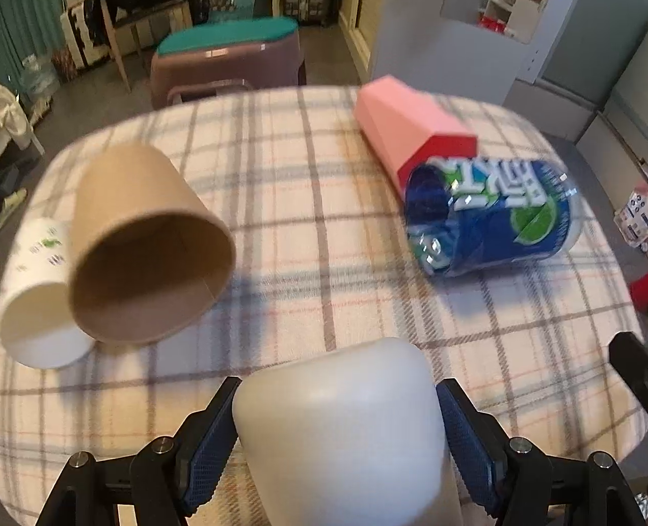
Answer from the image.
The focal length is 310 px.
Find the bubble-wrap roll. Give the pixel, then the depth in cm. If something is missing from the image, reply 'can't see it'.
can't see it
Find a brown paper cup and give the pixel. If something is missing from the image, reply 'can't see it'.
(143, 248)
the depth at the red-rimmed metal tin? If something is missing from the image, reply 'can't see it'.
can't see it
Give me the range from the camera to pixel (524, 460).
About 5.6 centimetres
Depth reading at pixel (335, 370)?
About 8.7 centimetres
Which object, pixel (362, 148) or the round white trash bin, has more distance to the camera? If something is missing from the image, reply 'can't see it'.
can't see it
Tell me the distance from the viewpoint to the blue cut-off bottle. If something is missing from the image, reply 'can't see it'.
About 14.1 centimetres
